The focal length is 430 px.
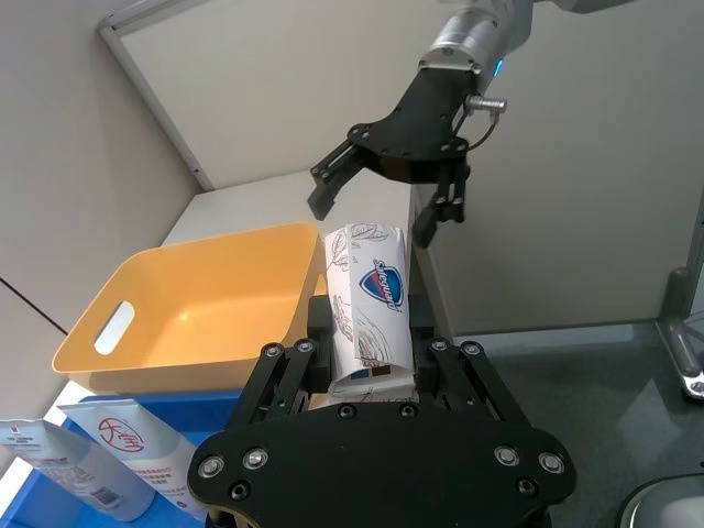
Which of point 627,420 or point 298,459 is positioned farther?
point 627,420

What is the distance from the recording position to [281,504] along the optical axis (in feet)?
0.303

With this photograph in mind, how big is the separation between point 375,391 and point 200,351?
0.499m

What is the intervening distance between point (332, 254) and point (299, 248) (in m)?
0.372

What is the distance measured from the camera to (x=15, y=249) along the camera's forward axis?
0.602 meters

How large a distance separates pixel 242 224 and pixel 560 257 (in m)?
0.736

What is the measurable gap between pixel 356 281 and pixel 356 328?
0.061 ft

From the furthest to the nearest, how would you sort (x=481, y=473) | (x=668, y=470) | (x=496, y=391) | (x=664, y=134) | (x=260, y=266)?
(x=668, y=470), (x=664, y=134), (x=260, y=266), (x=496, y=391), (x=481, y=473)

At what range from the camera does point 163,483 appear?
36.0 cm

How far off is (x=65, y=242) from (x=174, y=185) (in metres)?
0.304

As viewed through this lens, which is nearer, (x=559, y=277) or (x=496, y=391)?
(x=496, y=391)

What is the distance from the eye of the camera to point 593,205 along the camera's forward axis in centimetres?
91.8

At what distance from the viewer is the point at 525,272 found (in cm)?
106.5

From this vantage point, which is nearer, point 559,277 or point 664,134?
point 664,134

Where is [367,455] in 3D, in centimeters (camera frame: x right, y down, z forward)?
(0.4, 4.6, 10.3)

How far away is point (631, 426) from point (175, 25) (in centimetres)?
130.3

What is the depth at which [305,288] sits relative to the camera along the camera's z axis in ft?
1.444

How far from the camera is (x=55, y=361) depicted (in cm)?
48.1

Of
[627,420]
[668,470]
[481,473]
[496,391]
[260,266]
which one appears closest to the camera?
[481,473]

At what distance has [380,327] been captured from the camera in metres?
0.151

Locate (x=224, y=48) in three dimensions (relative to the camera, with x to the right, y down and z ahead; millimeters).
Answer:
(-229, -393, 781)

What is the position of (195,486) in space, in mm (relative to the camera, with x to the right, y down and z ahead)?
(-35, 50, 97)

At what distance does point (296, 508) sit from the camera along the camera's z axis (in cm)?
9.1
